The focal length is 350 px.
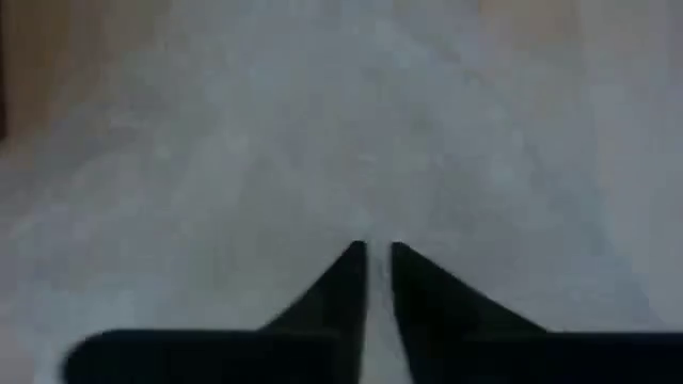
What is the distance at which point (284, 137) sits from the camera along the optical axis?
17.9 centimetres

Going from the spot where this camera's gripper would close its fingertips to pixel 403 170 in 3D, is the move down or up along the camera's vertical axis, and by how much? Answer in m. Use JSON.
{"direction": "up", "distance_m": 0.032}

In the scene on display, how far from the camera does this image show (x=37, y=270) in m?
0.19

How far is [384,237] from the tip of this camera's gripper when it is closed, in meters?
0.07

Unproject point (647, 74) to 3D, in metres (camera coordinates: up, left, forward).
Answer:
(0.055, -0.139, 0.156)

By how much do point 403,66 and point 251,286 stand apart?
0.448ft

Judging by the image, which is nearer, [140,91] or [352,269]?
[352,269]

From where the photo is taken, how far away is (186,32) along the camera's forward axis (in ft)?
0.60

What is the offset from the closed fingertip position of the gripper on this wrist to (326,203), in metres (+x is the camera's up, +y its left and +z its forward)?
(0.015, 0.020, 0.070)

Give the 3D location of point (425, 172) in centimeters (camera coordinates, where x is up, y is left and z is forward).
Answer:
(1.1, -4.0, 17.3)

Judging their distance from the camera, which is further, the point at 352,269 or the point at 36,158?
the point at 36,158

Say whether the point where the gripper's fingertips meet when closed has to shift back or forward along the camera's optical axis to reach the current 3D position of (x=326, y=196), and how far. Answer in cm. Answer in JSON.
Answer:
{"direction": "forward", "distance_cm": 7.0}

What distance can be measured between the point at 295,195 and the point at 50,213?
0.14 meters

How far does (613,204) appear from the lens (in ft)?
0.54

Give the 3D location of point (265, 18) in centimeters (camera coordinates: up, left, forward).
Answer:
(9.2, 4.1, 17.8)

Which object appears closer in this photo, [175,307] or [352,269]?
[352,269]

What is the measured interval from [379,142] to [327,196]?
3.8 centimetres

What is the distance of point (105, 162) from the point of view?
0.19 meters

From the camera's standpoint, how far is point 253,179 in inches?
7.13

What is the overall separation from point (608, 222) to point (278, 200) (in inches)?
6.42

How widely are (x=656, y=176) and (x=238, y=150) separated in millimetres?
204

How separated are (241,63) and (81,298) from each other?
0.15m

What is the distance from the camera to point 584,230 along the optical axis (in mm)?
165

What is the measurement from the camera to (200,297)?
7.19 inches

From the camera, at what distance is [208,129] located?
181 millimetres
